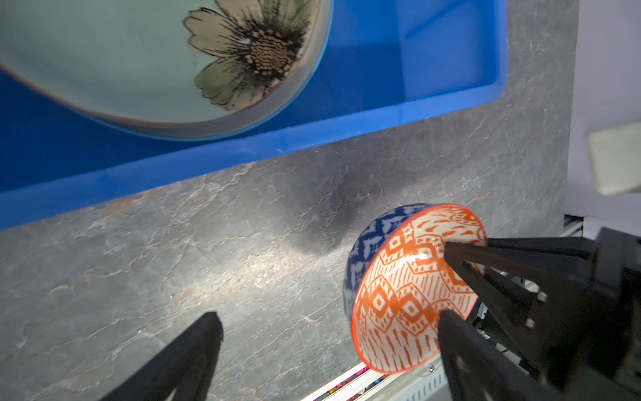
In image terms, the vertical direction the blue bin seen at (415,60) must move to reach the leaf-patterned bowl seen at (401,284) is down.
To line the blue bin seen at (415,60) up with the gripper, the robot's other arm would have to move it in this image to the left.
The sideways direction that takes the gripper toward the leaf-patterned bowl seen at (401,284) is right.
